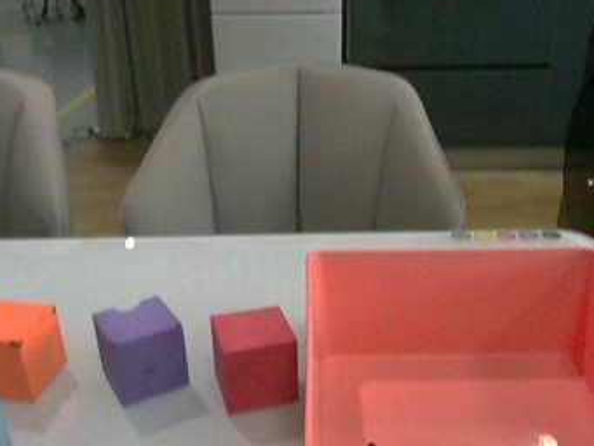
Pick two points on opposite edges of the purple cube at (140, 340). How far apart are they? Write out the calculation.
Physical size ≈ 7.2 cm
Edge pixels: (132, 310), (155, 394)
Apparent size = √((155 - 132)² + (394 - 310)²) = 87 px
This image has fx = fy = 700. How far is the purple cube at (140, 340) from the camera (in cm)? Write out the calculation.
Distance from the camera = focal length × physical size / apparent size = 700 × 7.2 / 87 = 57.9 cm
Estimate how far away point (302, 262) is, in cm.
79.8
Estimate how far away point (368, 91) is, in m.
1.02
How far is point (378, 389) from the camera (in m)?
0.58
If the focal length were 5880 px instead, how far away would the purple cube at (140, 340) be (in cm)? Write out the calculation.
Distance from the camera = focal length × physical size / apparent size = 5880 × 7.2 / 87 = 486.6 cm
